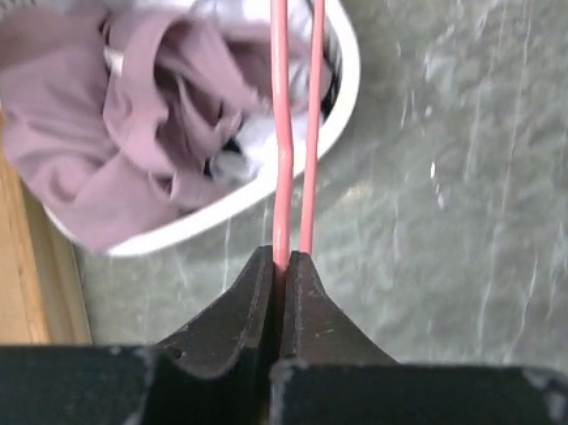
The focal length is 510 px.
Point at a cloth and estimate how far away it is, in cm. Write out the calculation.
Location: (114, 146)
Endpoints: (2, 130), (241, 120)
Apparent size = sqrt((241 - 2)^2 + (130 - 120)^2) = 239 px
True size ≈ 14.9 cm
Depth = focal length * true size / apparent size = 510 * 14.9 / 239 = 31.8 cm
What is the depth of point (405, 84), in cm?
39.6
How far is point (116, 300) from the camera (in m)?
0.43
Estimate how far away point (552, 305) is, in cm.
36.3
